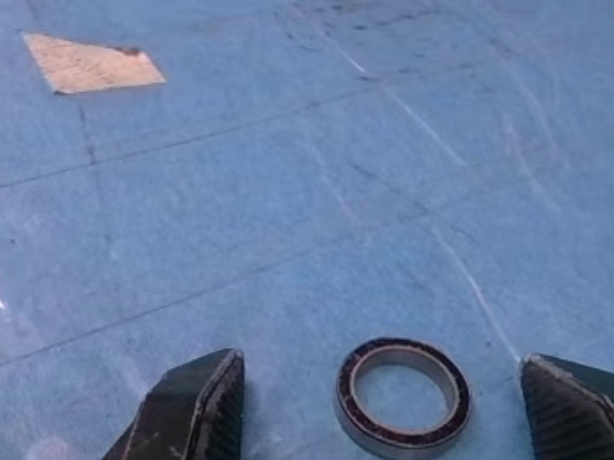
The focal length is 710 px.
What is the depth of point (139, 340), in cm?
10.9
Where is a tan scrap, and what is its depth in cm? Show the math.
Location: (92, 63)
Edge pixels: (34, 61), (161, 82)
Apparent size = √((161 - 34)² + (82 - 61)²) = 129 px
Physical size ≈ 3.0 cm
Depth = focal length · physical size / apparent size = 710 · 3.0 / 129 = 16.5 cm
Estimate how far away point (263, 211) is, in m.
0.133
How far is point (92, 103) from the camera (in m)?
0.151
